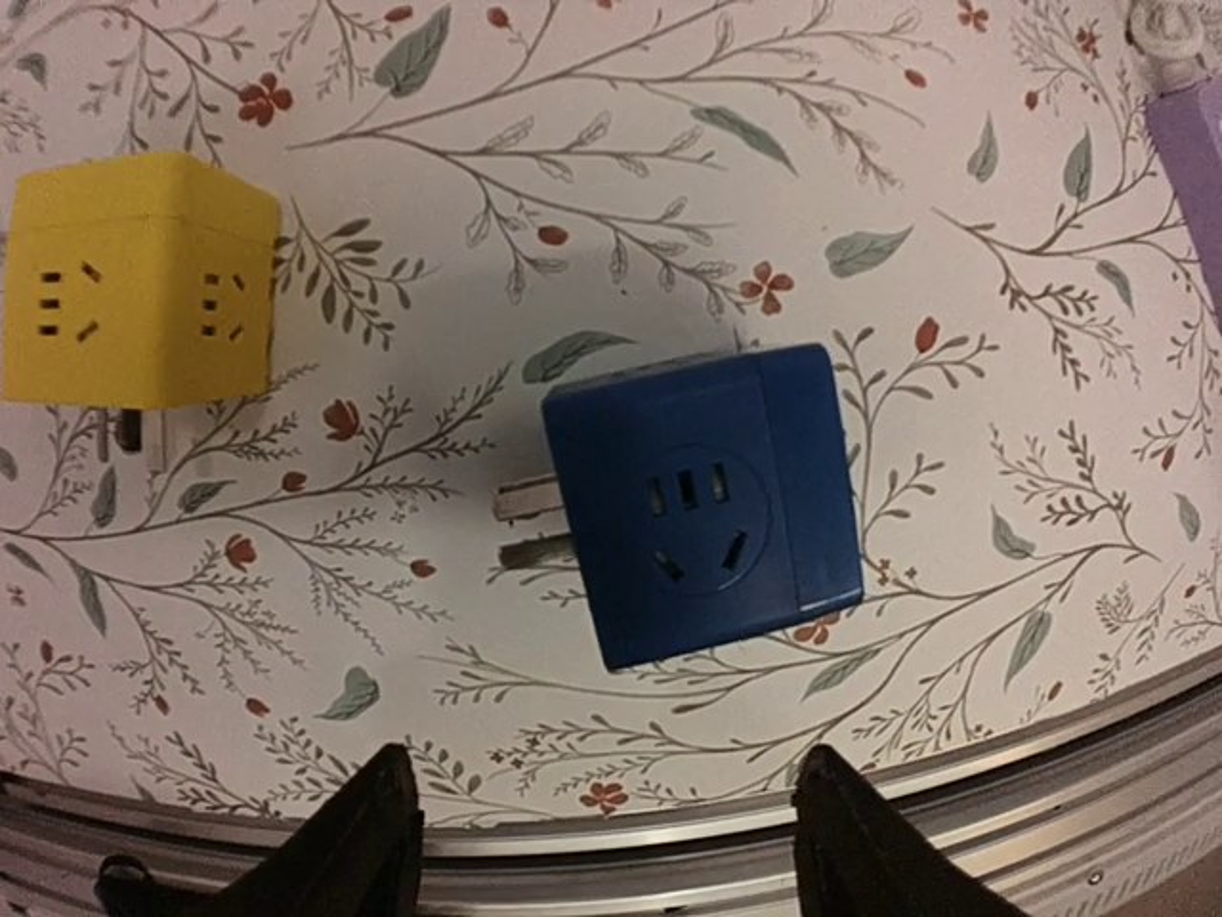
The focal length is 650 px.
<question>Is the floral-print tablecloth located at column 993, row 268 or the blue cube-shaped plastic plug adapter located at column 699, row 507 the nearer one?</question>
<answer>The blue cube-shaped plastic plug adapter.</answer>
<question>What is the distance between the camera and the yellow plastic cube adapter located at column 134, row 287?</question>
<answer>About 4.5 inches.</answer>
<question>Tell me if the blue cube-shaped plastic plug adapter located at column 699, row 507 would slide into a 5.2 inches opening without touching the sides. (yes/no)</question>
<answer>Yes.</answer>
